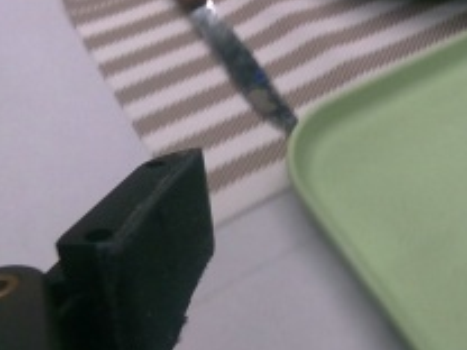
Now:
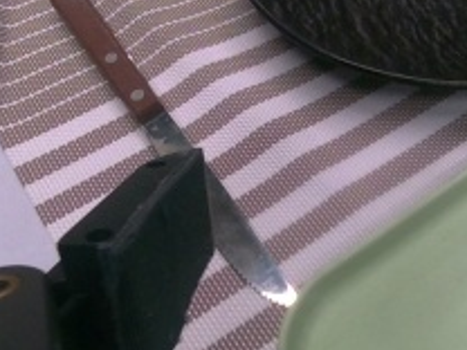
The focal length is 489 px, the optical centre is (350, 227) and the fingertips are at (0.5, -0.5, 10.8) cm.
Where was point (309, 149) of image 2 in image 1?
[324, 33]
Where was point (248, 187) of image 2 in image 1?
[272, 57]
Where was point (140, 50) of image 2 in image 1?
out of view
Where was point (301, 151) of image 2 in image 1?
[318, 34]
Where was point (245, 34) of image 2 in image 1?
out of view
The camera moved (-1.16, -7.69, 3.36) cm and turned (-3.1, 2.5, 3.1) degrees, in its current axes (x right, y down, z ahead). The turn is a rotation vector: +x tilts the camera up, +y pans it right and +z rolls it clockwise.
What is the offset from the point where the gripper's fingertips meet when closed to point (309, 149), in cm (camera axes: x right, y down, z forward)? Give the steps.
Same point in image 1: (324, 33)
Lens distortion: small
Corrected for the turn = (324, 33) rotated by (3.1, -2.5, -3.1) degrees = (290, 3)
Shift in y = 3 − 149 = -146 px
Pixels from centre = 3 − 227 = -224 px
Depth = (focal length × move down − pixels from centre × move ahead) / shift = (489 × (-7.69) − (-224) × 3.36) / (-146) = (-3760.41 − (-752.64)) / (-146) = -3007.77 / (-146) = 20.6 cm
Right of the camera = (x − centre x) × depth / focal length = (309 − 350) × 20.6 / 489 = -1.7 cm
Down from the camera = (y − centre y) × depth / focal length = (149 − 227) × 20.6 / 489 = -3.3 cm
Offset = (right, down, depth) − fingertips = (-1.7, -3.3, 20.6) − (0.5, -0.5, 10.8) = (-2.2, -2.8, 9.8) cm
Between the fingers? no
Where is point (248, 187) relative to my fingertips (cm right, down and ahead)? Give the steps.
Same point in image 1: (272, 57)
Lens distortion: small
Corrected for the turn = (272, 57) rotated by (3.1, -2.5, -3.1) degrees = (238, 30)
Shift in y = 30 − 187 = -157 px
Pixels from centre = 30 − 227 = -197 px
Depth = (focal length × move down − pixels from centre × move ahead) / shift = (489 × (-7.69) − (-197) × 3.36) / (-157) = (-3760.41 − (-661.92)) / (-157) = -3098.49 / (-157) = 19.7 cm
Right of the camera = (x − centre x) × depth / focal length = (248 − 350) × 19.7 / 489 = -4.1 cm
Down from the camera = (y − centre y) × depth / focal length = (187 − 227) × 19.7 / 489 = -1.6 cm
Offset = (right, down, depth) − fingertips = (-4.1, -1.6, 19.7) − (0.5, -0.5, 10.8) = (-4.6, -1.1, 8.9) cm
Between the fingers? no
